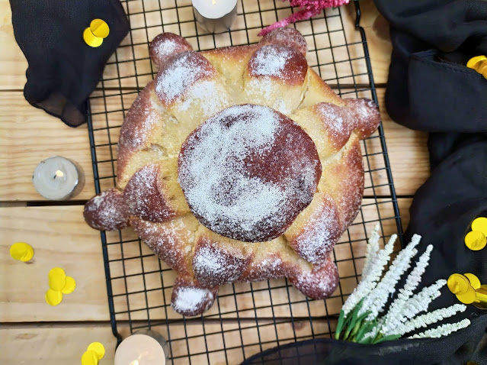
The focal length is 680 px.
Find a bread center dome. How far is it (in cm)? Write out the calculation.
Location: (248, 172)
Endpoints: (179, 180), (321, 165)
Size in the image = √((321 - 179)² + (180 - 165)²) = 143 px
Physical size ≈ 10.0 cm
Depth = focal length · physical size / size in the image = 680 · 10.0 / 143 = 47.6 cm
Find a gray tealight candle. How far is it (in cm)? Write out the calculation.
Location: (58, 179)
Endpoints: (32, 176), (84, 181)
Size in the image = √((84 - 32)² + (181 - 176)²) = 52 px
Physical size ≈ 4.5 cm
Depth = focal length · physical size / size in the image = 680 · 4.5 / 52 = 58.8 cm
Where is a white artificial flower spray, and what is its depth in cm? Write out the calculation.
Location: (405, 303)
Endpoints: (339, 317), (446, 280)
Size in the image = √((446 - 339)² + (317 - 280)²) = 113 px
Physical size ≈ 9.1 cm
Depth = focal length · physical size / size in the image = 680 · 9.1 / 113 = 54.8 cm
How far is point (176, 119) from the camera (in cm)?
53.1
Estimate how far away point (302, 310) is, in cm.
60.4
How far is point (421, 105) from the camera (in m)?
0.58
